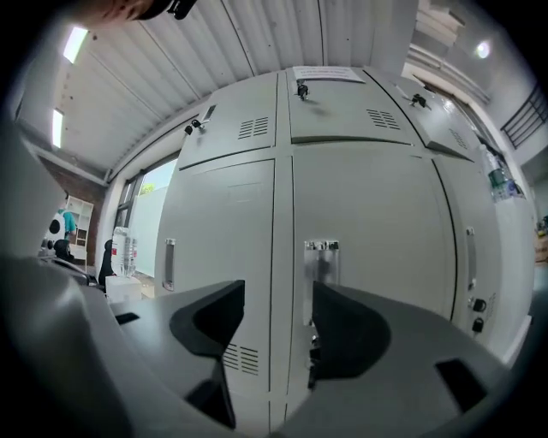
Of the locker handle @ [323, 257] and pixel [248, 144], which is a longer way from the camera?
pixel [248, 144]

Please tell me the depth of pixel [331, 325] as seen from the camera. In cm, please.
6.3

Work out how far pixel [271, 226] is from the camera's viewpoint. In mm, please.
188

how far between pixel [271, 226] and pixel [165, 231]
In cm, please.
25.1

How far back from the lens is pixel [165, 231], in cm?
24.1

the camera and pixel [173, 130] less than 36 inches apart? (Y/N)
N.

